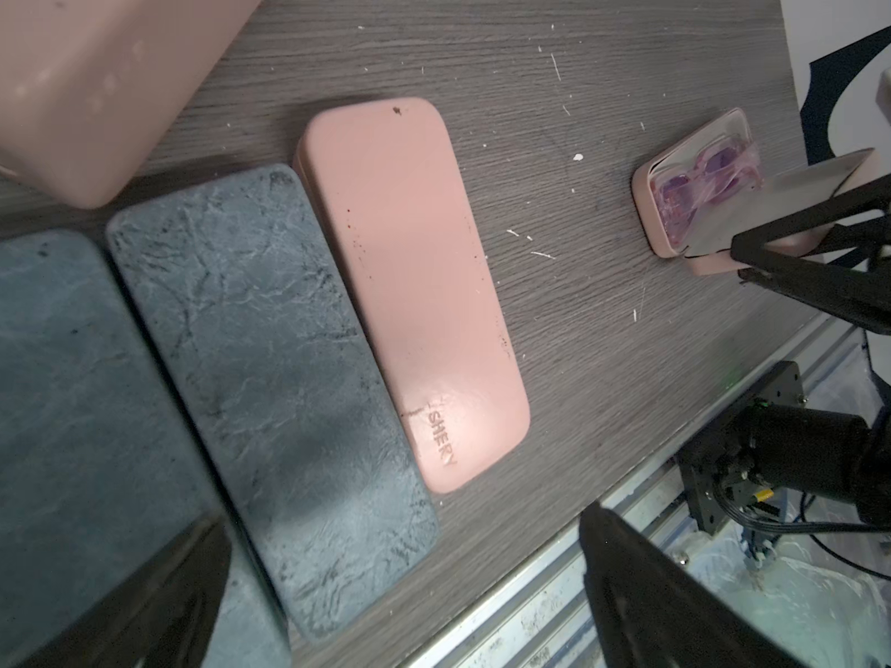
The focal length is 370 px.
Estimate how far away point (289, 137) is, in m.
0.169
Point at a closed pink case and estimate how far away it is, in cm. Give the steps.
Pixel: (411, 290)
Edge pixels: (352, 104), (499, 459)
Size in pixels = sqrt((499 - 352)^2 + (459 - 104)^2) = 384 px
Real size: about 16.0 cm
Distance = focal length * real size / size in pixels = 370 * 16.0 / 384 = 15.4 cm
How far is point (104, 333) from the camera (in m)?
0.109
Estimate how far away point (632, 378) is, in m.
0.273
